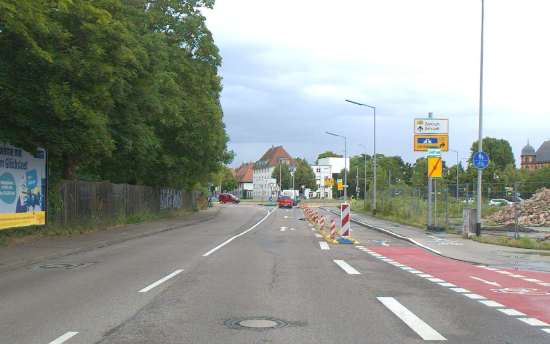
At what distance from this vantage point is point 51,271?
12.8 meters

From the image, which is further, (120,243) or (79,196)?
(79,196)

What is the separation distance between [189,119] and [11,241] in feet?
65.2

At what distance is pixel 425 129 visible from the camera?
30.0 meters

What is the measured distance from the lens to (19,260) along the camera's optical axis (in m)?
14.1

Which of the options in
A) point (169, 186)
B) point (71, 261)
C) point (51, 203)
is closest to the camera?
point (71, 261)

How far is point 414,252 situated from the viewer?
17702 mm

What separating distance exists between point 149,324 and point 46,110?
46.9 feet

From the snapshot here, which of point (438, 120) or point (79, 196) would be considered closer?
point (79, 196)

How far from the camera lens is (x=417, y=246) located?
790 inches

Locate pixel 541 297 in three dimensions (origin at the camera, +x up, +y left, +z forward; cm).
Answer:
(-180, -399, 964)

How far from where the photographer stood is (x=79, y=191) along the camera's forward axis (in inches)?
1033

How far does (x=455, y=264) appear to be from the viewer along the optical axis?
14678mm

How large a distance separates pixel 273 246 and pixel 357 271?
6.20 meters

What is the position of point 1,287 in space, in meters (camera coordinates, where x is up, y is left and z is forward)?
(-1.81, 4.49, 10.65)

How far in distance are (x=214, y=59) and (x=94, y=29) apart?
73.4 ft

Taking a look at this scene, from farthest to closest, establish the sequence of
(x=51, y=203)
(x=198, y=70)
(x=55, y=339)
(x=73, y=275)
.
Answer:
(x=198, y=70)
(x=51, y=203)
(x=73, y=275)
(x=55, y=339)

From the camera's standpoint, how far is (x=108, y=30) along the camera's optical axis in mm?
19567

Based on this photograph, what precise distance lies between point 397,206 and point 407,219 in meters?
5.61

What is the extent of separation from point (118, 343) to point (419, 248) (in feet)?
45.9

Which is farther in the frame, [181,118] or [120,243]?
[181,118]

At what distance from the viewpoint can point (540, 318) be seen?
8109mm

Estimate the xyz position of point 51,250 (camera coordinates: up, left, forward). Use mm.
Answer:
(-1906, 5699, 16572)
